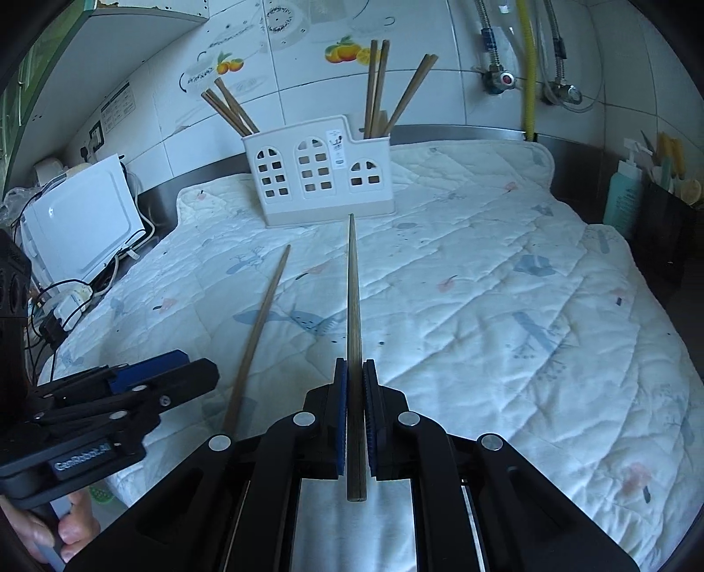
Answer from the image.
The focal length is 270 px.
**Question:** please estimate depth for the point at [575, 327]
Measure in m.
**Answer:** 0.151

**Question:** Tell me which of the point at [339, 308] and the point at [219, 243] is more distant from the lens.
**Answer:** point at [219, 243]

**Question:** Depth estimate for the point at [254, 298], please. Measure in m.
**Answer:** 0.243

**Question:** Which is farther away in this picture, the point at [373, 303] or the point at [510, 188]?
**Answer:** point at [510, 188]

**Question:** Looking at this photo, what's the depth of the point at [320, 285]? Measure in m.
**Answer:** 0.239

